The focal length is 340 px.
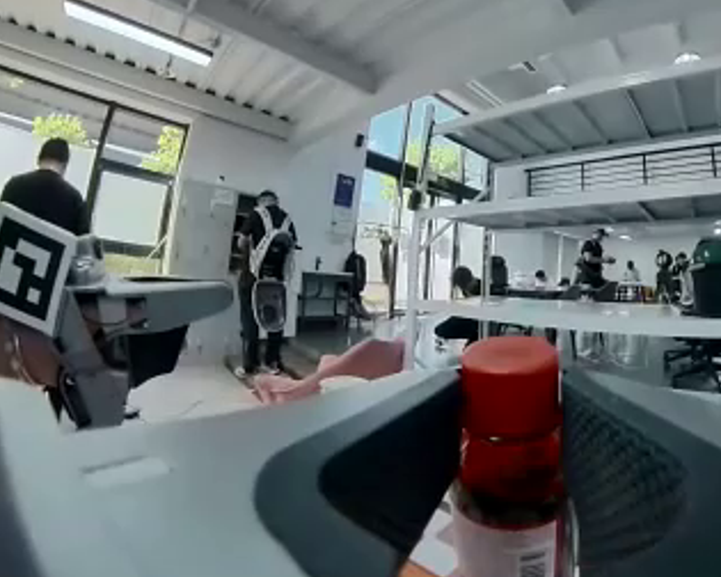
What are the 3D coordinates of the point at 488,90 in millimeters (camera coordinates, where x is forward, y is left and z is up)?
(5745, -2290, 3895)

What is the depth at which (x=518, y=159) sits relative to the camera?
5.611 ft

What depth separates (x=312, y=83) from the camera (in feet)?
10.31

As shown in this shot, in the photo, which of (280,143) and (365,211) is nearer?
(280,143)

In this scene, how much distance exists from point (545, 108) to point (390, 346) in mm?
1217

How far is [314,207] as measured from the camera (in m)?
4.72

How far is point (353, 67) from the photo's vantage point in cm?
263.2

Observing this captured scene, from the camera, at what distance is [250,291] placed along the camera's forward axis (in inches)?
128.60

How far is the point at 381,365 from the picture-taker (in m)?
1.57

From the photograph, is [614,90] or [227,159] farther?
[227,159]

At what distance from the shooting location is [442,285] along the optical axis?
6.44m

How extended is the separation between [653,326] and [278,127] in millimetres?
4412

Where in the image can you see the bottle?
(509, 518)

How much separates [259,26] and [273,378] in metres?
2.28

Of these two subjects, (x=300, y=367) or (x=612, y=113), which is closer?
(x=612, y=113)

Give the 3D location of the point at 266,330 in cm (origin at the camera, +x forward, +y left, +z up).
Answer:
(327.0, 81.6, -37.2)

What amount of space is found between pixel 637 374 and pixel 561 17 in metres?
2.76

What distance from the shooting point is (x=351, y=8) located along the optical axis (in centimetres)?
193.1
